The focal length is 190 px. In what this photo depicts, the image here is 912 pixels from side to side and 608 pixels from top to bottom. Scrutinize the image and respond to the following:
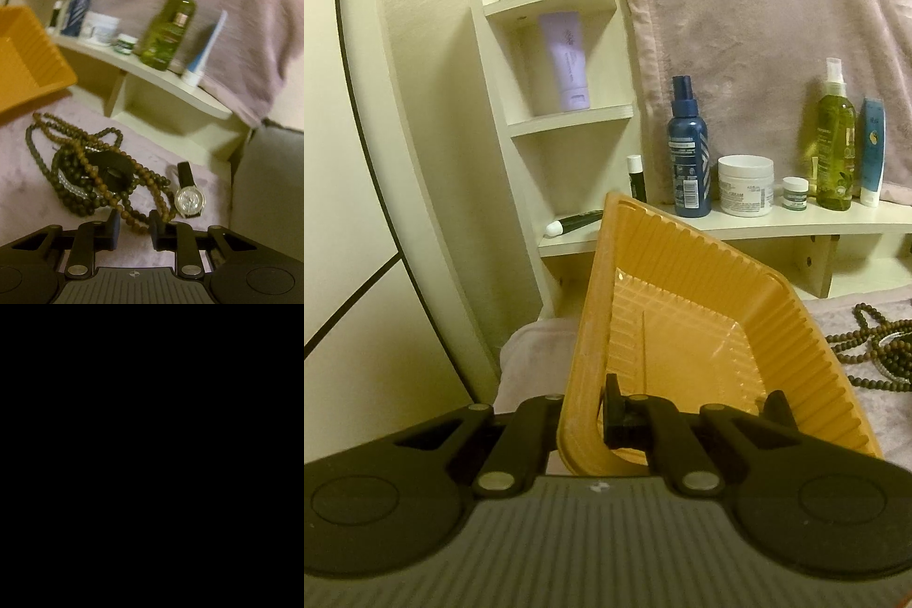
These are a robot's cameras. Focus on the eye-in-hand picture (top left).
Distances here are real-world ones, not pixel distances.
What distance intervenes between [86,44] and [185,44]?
16.5 centimetres

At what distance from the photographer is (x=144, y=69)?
0.260m

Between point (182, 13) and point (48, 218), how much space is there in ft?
1.032

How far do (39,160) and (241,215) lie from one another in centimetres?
24.2

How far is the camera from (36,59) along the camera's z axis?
26.6 centimetres

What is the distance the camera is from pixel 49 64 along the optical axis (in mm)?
270

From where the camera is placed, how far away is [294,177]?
6.57 inches

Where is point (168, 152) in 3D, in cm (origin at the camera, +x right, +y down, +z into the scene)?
(2.6, 0.0, 29.8)

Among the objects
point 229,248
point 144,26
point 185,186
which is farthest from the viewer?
point 144,26

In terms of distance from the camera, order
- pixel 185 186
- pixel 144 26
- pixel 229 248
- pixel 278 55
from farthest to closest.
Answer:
pixel 144 26, pixel 278 55, pixel 185 186, pixel 229 248

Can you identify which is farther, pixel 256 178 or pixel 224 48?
pixel 224 48

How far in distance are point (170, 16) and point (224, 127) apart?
0.220 metres

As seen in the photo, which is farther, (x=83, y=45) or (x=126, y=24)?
(x=126, y=24)

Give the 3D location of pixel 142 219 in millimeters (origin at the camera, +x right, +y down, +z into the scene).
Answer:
(-8, 65, 179)

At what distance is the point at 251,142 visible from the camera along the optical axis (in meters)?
0.298

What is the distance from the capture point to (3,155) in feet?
0.527

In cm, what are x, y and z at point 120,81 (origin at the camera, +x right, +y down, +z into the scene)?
(-4.7, -10.9, 27.9)

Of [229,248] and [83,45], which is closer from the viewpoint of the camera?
[229,248]

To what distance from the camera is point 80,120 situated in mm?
266

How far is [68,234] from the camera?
3.06 inches

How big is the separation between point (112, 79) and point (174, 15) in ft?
0.607

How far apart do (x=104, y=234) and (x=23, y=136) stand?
0.184 meters

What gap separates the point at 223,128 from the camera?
35.0 centimetres
